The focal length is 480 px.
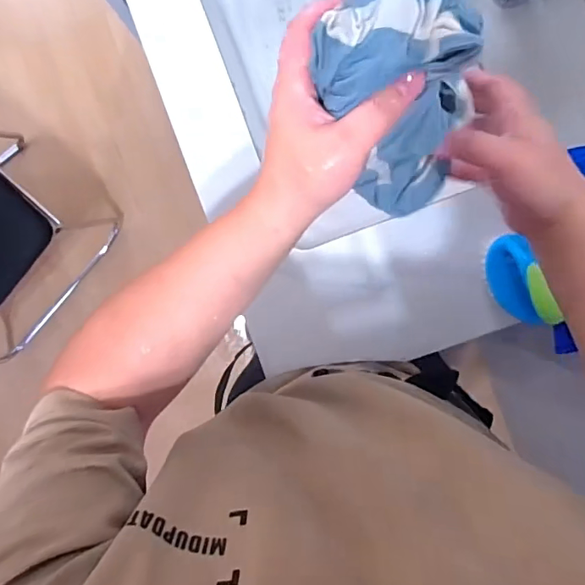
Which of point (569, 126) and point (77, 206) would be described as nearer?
point (569, 126)

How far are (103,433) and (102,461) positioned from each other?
0.084 ft

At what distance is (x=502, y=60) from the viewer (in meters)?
0.64

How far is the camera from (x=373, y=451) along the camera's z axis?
1.126 ft

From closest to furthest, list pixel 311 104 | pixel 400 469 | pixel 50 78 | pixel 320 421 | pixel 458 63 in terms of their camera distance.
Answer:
pixel 458 63
pixel 311 104
pixel 400 469
pixel 320 421
pixel 50 78

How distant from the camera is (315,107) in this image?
0.944 feet

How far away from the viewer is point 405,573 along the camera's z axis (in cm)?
25.7

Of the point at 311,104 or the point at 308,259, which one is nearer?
the point at 311,104

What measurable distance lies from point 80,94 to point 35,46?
0.20m

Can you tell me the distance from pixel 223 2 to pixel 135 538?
2.170ft

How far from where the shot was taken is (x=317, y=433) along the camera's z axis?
368mm

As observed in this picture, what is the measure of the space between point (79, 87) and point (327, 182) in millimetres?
1433

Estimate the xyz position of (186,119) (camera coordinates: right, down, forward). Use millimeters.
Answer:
(-140, -228, 605)

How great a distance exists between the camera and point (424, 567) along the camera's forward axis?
0.26 meters

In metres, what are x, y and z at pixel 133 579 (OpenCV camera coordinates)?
(-0.077, 0.136, 0.240)

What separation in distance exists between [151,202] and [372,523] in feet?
4.27

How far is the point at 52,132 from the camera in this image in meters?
1.40

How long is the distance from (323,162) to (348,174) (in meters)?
0.02

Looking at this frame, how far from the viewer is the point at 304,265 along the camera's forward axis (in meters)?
0.62

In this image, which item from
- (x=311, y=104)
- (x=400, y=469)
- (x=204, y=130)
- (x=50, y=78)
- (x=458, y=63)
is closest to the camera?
(x=458, y=63)

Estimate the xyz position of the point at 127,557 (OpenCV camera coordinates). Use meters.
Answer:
(-0.083, 0.131, 0.249)

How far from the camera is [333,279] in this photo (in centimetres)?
62.7

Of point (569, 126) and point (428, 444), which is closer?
point (428, 444)
